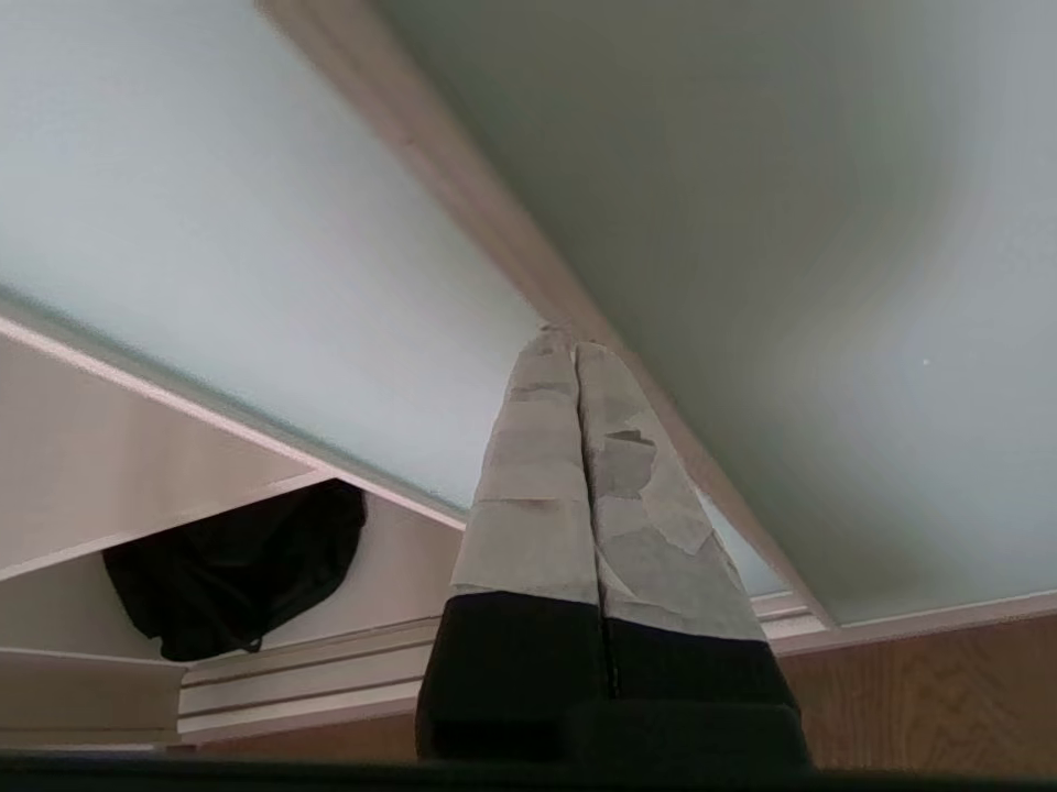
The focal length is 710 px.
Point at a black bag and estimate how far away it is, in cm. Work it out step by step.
Position in the image: (224, 575)
Endpoints: (129, 616), (357, 544)
Span in the image = sqrt((357 - 129)**2 + (616 - 544)**2) = 239 px
Real span ~ 33.5 cm
Depth = focal length * real span / span in the image = 710 * 33.5 / 239 = 99.5 cm
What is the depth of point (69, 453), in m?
0.61
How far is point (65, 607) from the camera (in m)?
0.92
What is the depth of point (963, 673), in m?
0.72
